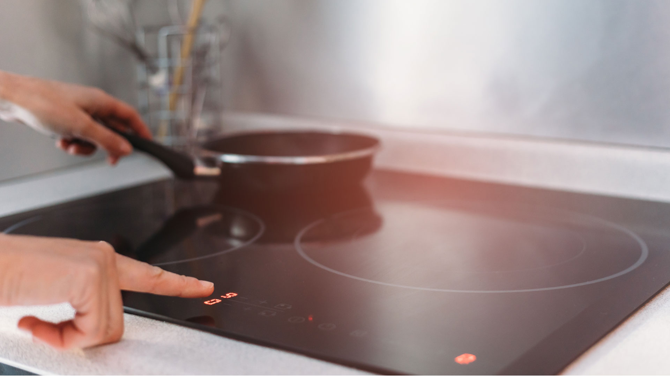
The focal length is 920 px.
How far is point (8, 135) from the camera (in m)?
1.248
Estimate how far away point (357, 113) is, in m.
1.404
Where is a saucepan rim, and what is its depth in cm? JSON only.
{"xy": [292, 157], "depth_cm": 109.8}
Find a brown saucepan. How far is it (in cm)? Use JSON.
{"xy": [271, 158], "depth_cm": 110.1}
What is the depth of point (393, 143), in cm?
135.6
